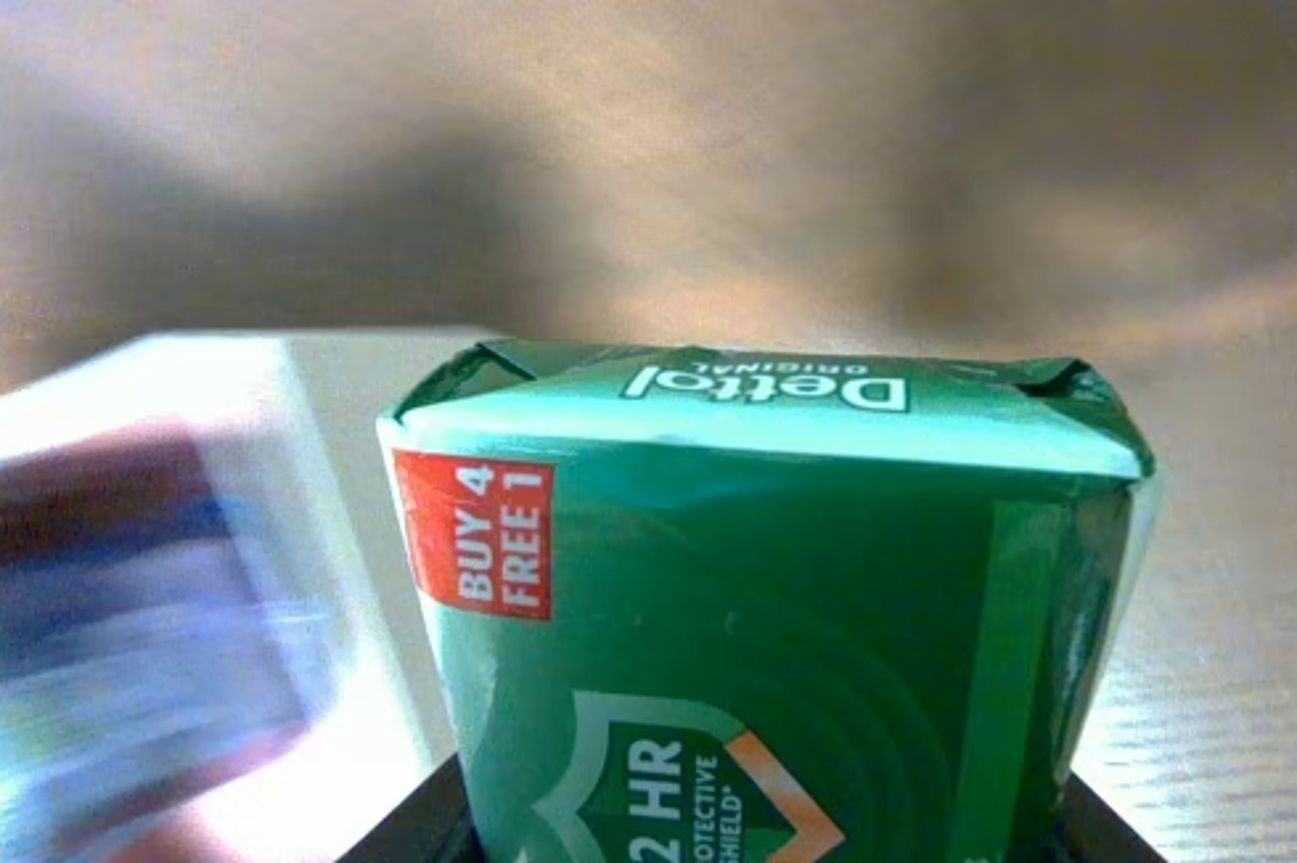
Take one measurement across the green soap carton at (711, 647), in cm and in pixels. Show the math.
Real size: about 4.7 cm
Edges: (435, 647), (1105, 647)
Apparent size = 1105 - 435 = 670 px
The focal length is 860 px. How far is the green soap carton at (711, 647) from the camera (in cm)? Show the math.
Distance = focal length * real size / apparent size = 860 * 4.7 / 670 = 6.0 cm
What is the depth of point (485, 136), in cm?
22.3
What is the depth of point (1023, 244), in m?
0.194
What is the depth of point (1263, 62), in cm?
17.6
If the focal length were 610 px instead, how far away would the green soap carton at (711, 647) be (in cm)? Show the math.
Distance = focal length * real size / apparent size = 610 * 4.7 / 670 = 4.3 cm
